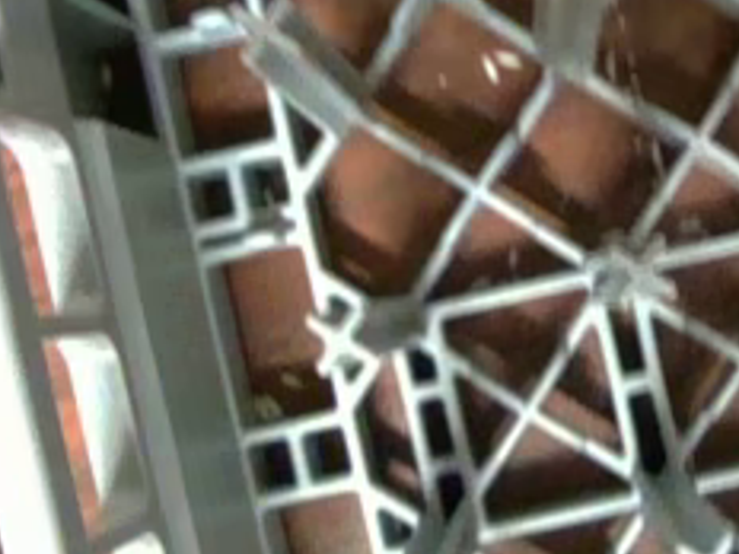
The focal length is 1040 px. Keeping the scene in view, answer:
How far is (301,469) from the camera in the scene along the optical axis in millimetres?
260

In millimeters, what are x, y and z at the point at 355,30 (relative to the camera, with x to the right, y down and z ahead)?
(-2, -62, 269)

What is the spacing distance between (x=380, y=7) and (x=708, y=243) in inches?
4.00

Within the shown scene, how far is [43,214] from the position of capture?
0.705ft

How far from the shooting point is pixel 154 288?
0.237 meters

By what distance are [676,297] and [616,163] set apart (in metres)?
0.037

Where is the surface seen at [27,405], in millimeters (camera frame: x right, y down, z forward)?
(-54, 21, 178)

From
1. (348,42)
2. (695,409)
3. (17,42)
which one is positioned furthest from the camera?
(348,42)

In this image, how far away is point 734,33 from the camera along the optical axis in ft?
0.831

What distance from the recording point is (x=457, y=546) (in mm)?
239

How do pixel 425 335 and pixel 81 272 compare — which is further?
pixel 425 335

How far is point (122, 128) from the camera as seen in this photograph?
260mm

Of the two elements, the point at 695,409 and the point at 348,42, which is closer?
the point at 695,409

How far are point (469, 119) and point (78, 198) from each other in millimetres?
98

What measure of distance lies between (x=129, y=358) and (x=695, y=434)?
5.16 inches

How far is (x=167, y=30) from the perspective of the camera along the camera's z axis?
0.271 meters

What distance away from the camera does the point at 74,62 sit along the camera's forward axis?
0.230 metres

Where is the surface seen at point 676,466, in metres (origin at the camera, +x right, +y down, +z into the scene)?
(0.075, 0.046, 0.242)

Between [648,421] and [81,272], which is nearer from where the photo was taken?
[81,272]

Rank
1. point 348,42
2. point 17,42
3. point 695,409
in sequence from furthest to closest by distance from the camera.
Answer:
point 348,42
point 695,409
point 17,42

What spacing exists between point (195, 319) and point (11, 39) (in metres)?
0.077

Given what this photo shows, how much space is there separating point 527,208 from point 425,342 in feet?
0.134

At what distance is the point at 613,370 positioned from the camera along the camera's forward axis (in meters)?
0.247
